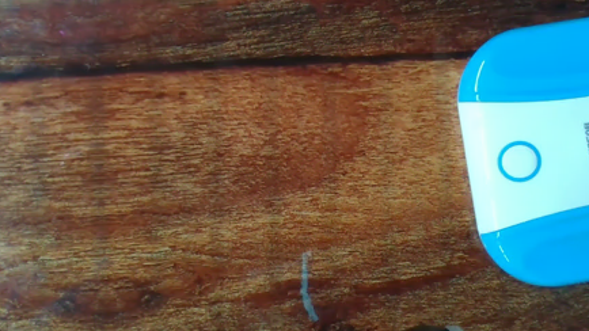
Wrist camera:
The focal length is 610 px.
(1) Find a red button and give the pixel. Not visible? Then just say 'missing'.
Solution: missing
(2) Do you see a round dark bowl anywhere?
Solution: no
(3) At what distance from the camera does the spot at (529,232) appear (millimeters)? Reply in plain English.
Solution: The spot at (529,232) lies at roughly 390 millimetres from the camera.
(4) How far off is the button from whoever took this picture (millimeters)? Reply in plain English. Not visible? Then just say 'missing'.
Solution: From where the picture was taken, the button is about 389 millimetres away.
